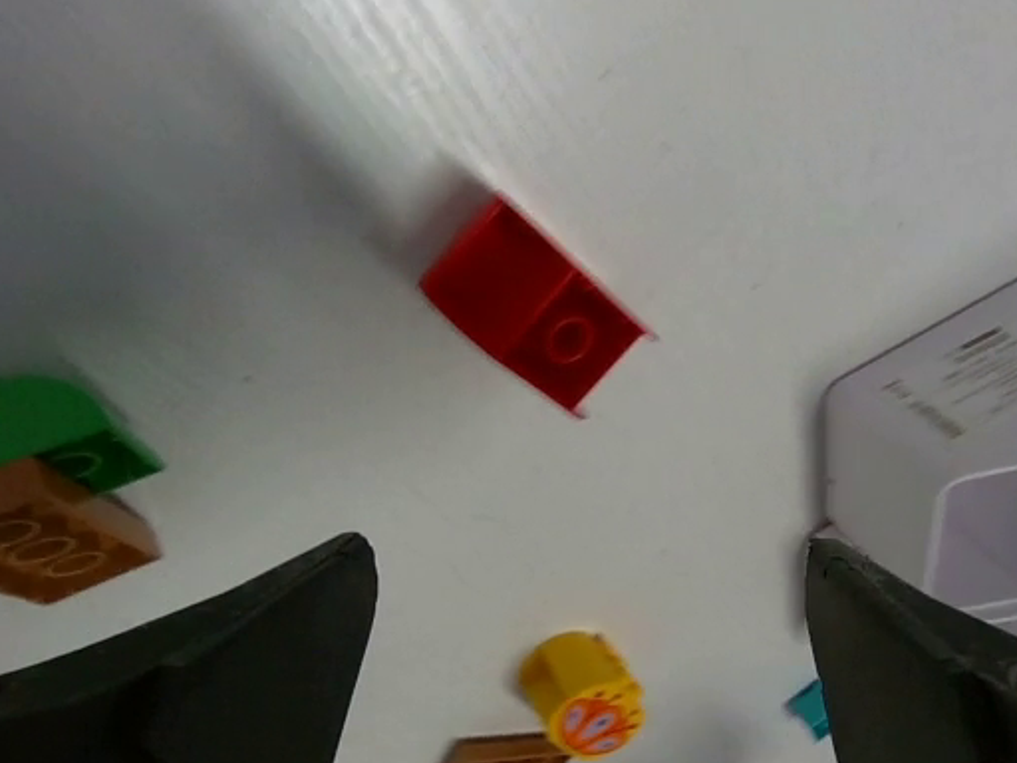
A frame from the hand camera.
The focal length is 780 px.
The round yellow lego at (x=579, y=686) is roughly 4.3 cm across.
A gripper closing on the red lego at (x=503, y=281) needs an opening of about 3.0 cm.
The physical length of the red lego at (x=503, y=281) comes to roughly 5.1 cm.
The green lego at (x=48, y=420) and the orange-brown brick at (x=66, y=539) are 3.9 cm apart.
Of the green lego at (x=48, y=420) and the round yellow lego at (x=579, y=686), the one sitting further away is the round yellow lego.
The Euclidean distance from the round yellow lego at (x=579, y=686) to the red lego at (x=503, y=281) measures 19.3 cm.
